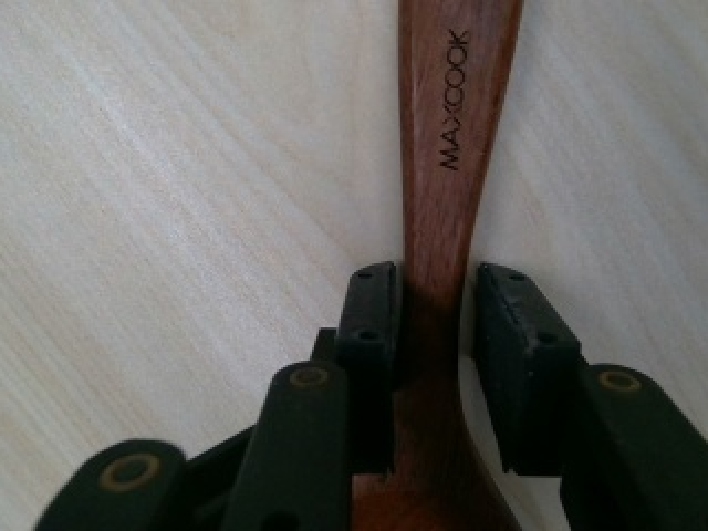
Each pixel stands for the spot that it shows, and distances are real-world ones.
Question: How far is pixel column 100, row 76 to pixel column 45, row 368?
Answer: My estimate is 70 mm.

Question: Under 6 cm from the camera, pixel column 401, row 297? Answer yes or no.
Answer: no

